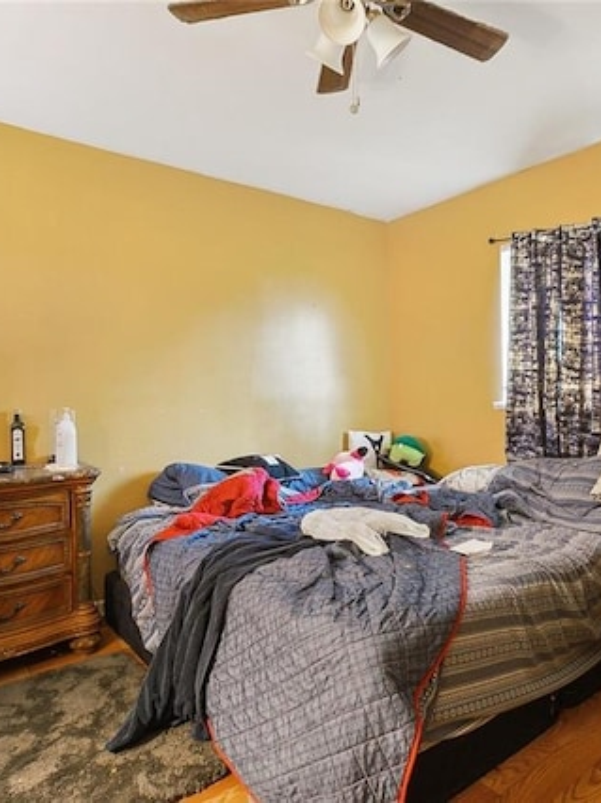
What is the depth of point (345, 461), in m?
3.617
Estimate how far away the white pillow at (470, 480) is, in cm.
321.1
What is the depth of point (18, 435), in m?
2.727
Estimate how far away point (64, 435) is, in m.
2.729
